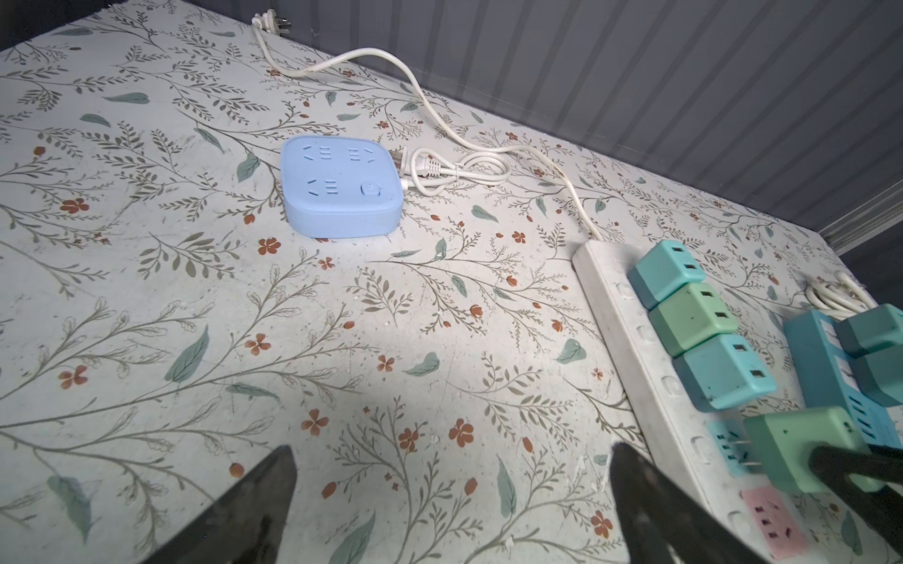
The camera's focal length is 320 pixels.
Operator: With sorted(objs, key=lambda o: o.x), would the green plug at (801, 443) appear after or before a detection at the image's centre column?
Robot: after
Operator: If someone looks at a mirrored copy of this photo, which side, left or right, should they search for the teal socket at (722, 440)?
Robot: left
